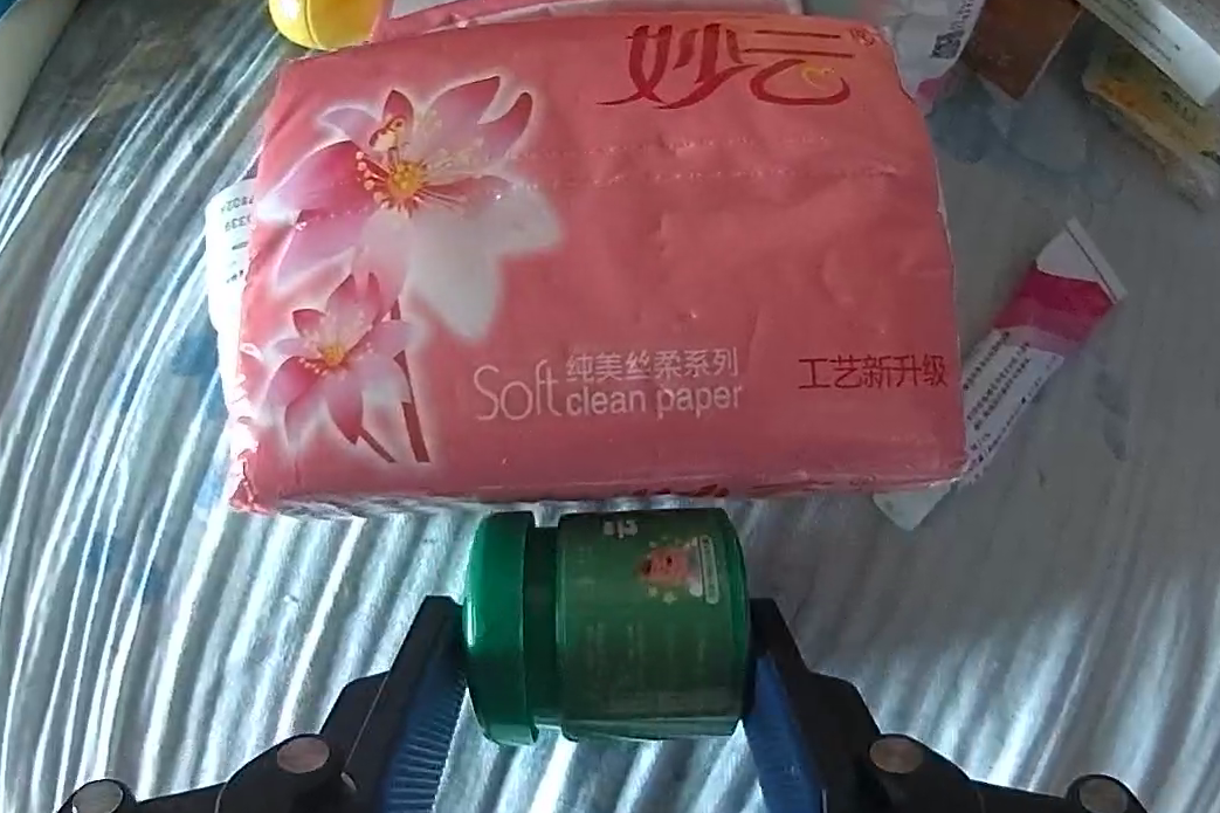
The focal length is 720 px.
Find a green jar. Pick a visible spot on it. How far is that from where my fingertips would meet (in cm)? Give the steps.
Where the fingertips would meet: pixel (615, 618), depth ≈ 12.9 cm
Green jar: pixel (604, 624), depth ≈ 10.7 cm
Ahead = object depth − fingertip depth = 10.7 − 12.9 = -2.2 cm
Right of the fingertips ≈ -0.2 cm
Down from the fingertips ≈ -0.6 cm
Straight-line distance = √(ahead² + right² + down²) = √((-2.2)² + (-0.2)² + (-0.6)²) = 2.3 cm
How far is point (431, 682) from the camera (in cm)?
9.6
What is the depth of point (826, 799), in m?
0.073
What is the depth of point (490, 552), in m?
0.112
